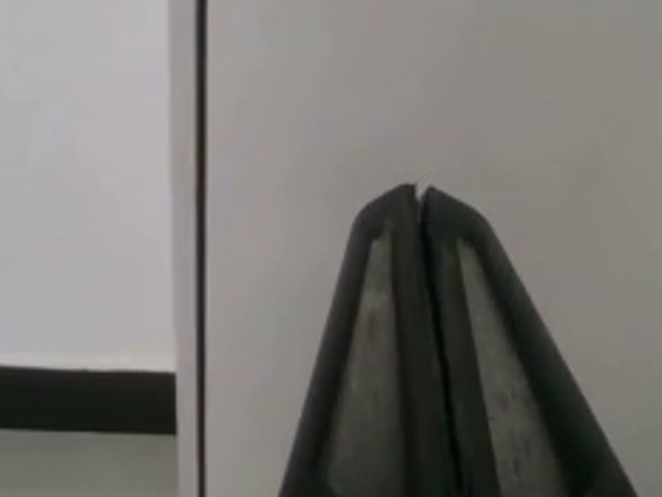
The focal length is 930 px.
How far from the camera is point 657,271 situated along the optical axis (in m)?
0.368

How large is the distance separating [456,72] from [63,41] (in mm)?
346

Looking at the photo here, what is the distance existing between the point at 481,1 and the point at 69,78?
1.209ft

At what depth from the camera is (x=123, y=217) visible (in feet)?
2.138

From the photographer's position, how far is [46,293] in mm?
688

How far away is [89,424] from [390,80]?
1.753 ft

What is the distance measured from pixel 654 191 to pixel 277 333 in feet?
0.502

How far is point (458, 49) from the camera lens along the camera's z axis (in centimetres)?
29.9

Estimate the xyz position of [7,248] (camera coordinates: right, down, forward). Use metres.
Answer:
(-0.230, 0.000, 0.663)

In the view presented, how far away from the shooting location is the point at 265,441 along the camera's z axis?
0.405 metres

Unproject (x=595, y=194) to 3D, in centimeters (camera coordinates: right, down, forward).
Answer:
(9.7, -2.0, 34.1)

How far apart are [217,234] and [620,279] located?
161 millimetres

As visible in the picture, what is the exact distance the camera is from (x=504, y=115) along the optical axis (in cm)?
31.6

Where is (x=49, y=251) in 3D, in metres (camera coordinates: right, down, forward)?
(-0.201, 0.002, 0.666)

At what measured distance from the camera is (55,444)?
0.749 meters

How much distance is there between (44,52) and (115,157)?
0.083 metres

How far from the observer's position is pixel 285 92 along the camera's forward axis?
30.1cm

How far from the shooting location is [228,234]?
0.333 metres
